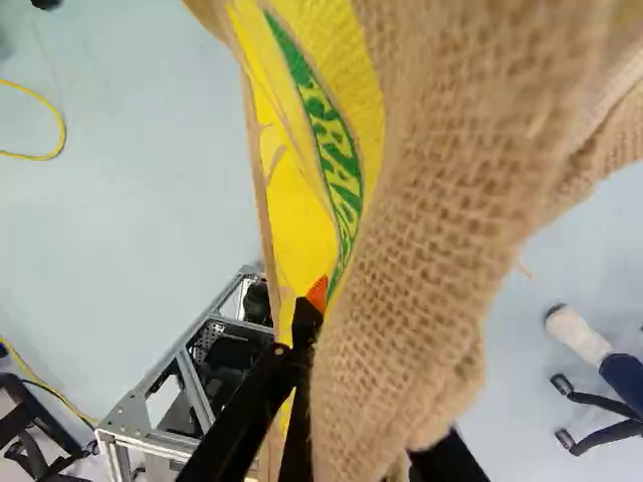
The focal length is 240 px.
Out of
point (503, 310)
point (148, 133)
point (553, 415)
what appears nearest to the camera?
point (148, 133)

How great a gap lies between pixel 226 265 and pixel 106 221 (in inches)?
16.39

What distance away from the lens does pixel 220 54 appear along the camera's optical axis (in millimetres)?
610

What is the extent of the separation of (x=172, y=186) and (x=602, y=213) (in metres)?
1.316

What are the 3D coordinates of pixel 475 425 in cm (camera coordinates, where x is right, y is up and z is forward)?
(65.6, -78.7, 106.6)

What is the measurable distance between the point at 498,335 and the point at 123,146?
4.611 ft

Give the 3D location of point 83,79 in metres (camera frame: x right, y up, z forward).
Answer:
(-0.693, 0.482, 0.641)

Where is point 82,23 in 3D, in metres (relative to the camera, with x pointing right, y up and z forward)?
(-0.661, 0.609, 0.591)

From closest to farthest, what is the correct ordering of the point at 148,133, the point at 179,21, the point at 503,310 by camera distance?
the point at 179,21
the point at 148,133
the point at 503,310

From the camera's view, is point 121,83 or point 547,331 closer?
point 121,83

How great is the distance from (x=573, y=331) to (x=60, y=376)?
6.966 feet

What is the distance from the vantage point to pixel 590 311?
831 millimetres

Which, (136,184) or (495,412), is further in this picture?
(495,412)

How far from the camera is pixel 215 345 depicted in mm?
468

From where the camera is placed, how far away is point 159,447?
0.885 ft

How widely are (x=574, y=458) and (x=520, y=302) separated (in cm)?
108.7

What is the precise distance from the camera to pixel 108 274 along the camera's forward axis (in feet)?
2.819

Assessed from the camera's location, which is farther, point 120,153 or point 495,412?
point 495,412

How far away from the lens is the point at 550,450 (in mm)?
1119

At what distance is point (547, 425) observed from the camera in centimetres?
105.4

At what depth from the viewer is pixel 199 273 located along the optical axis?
0.841 meters

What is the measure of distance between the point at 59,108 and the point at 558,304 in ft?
5.629

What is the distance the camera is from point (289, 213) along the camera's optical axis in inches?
8.78
